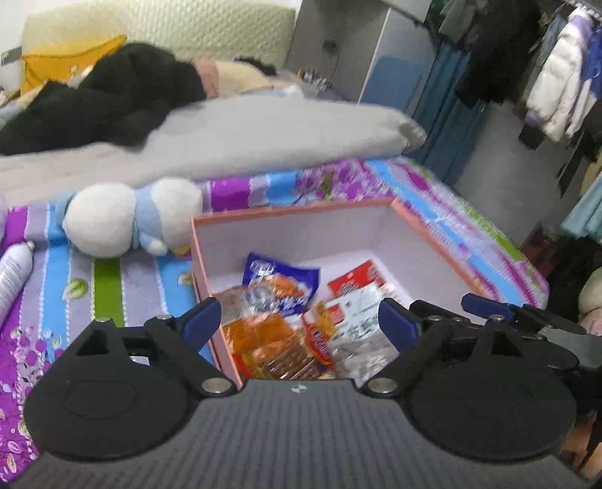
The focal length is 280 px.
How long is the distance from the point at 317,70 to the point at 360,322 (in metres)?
2.056

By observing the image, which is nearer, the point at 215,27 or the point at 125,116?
the point at 125,116

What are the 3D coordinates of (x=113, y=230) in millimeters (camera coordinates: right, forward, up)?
(-254, 321, 9)

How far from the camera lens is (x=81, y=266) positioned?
336 mm

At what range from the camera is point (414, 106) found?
6.904ft

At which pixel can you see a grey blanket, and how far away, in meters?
(245,132), 0.663 meters

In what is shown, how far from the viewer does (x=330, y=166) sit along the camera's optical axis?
68.0 centimetres

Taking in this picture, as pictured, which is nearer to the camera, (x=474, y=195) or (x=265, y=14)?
(x=265, y=14)

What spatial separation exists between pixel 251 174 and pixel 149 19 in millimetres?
1436

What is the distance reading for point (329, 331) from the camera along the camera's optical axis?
1.136ft

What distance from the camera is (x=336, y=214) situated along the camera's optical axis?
424 millimetres

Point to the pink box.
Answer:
(301, 214)

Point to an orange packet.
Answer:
(271,346)

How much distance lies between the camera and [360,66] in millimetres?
1684

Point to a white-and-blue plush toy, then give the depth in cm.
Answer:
(128, 218), 33.7 cm

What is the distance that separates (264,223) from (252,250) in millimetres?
46

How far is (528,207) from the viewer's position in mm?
1633

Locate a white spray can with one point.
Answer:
(13,275)

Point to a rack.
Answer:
(587, 9)

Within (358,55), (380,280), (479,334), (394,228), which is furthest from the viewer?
(358,55)

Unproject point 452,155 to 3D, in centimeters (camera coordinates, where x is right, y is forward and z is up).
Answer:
(126.4, 204.2, 67.9)

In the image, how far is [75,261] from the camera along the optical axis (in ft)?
1.104

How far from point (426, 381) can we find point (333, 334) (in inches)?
11.90
